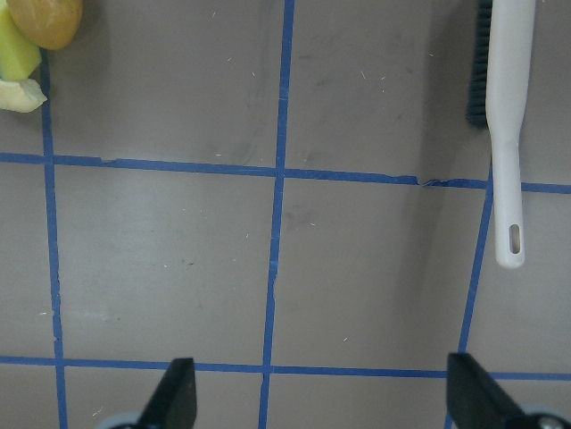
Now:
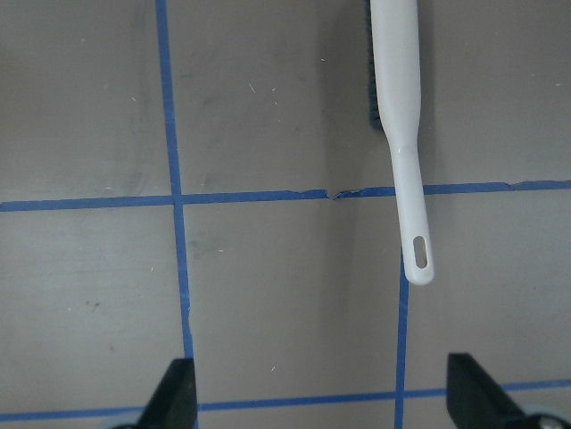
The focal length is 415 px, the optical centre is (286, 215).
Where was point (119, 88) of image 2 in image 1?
[242, 63]
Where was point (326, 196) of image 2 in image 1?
[417, 182]
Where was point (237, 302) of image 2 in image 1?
[321, 274]
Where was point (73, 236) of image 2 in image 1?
[179, 197]
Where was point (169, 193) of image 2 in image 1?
[273, 166]
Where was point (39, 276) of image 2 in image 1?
[142, 232]
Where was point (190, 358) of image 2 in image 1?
[270, 323]
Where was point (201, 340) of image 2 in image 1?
[282, 306]
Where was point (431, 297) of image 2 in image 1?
[499, 286]
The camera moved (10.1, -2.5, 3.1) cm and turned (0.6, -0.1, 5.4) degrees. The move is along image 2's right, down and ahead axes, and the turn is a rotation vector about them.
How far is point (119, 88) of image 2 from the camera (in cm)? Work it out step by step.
Match in image 1: (242, 63)
Lens distortion: small
Without the rotation = (242, 63) rotated by (-0.6, 0.1, -5.4) degrees = (229, 73)
Shift in x = 229 - 119 = 110 px
Pixels from centre = 229 - 286 = -57 px
Depth = (focal length · move right - pixels from centre · move ahead) / shift = (415 · 10.1 - (-57) · 3.1) / 110 = (4191.5 - (-176.7)) / 110 = 4368.2 / 110 = 39.7 cm
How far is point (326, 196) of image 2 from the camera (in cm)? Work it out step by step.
Match in image 1: (417, 182)
Lens distortion: small
Without the rotation = (417, 182) rotated by (-0.6, 0.1, -5.4) degrees = (414, 174)
Shift in x = 414 - 326 = 88 px
Pixels from centre = 414 - 286 = 128 px
Depth = (focal length · move right - pixels from centre · move ahead) / shift = (415 · 10.1 - 128 · 3.1) / 88 = (4191.5 - 396.8) / 88 = 3794.7 / 88 = 43.1 cm
